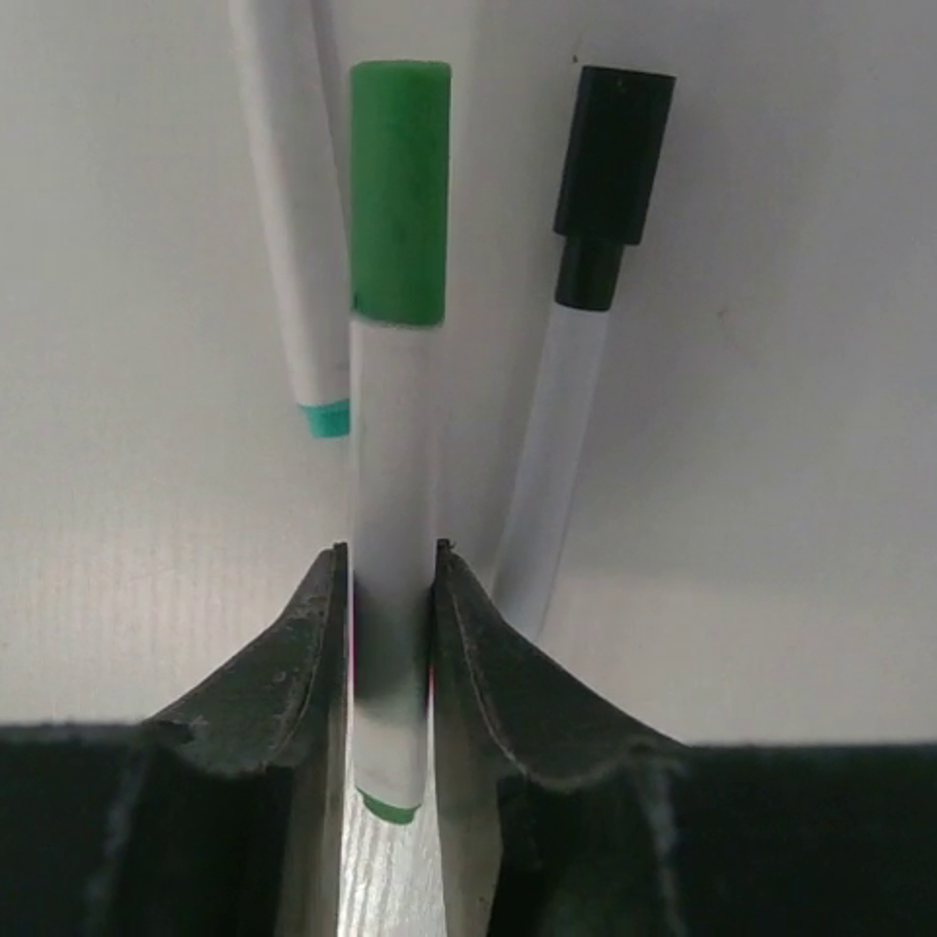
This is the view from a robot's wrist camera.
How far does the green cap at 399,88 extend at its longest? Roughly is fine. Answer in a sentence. The span of the green cap at 399,88 along its longest direction is 3 cm.
